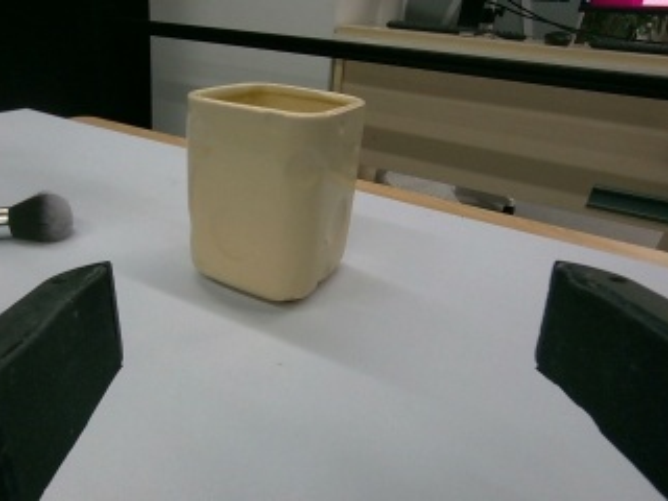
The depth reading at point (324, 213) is 9.7 inches.
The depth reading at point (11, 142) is 18.4 inches.
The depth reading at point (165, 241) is 12.4 inches.
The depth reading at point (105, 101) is 60.4 inches.
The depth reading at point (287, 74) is 59.9 inches.
